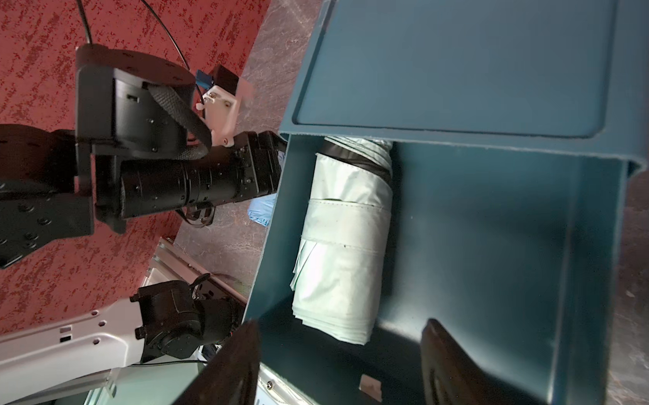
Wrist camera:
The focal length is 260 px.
What's the camera depth reading for the spot at (579,327)?
A. 121 millimeters B. 223 millimeters C. 411 millimeters
A. 121 millimeters
Tell me the distance from the viewpoint to the spot at (201,51).
A. 310 millimeters B. 630 millimeters
B. 630 millimeters
Depth to the spot at (399,208), please.
A. 63 millimeters B. 111 millimeters C. 196 millimeters D. 36 millimeters
C. 196 millimeters
